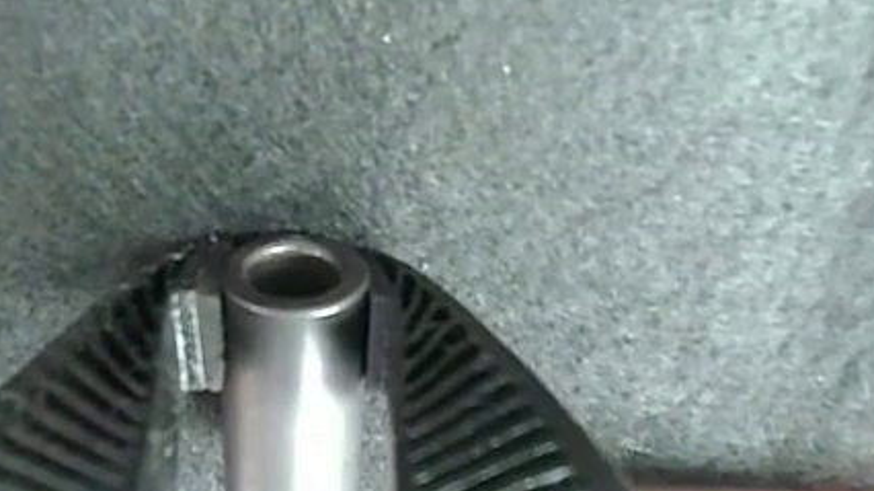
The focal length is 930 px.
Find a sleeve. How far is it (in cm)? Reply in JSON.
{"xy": [294, 413], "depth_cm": 11.8}
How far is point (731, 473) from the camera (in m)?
0.158
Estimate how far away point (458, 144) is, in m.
0.131
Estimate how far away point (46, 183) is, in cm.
12.9
